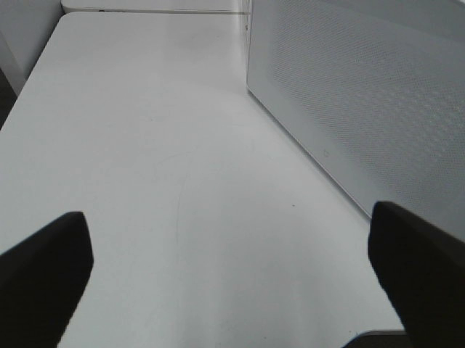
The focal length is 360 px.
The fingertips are 23.7 centimetres off the tabletop.
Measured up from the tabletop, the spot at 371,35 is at 18.5 centimetres.
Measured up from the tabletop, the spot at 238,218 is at 0.0 centimetres.
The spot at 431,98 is 17.0 centimetres above the tabletop.
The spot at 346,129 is 8.2 centimetres above the tabletop.
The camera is 35.0 centimetres above the tabletop.
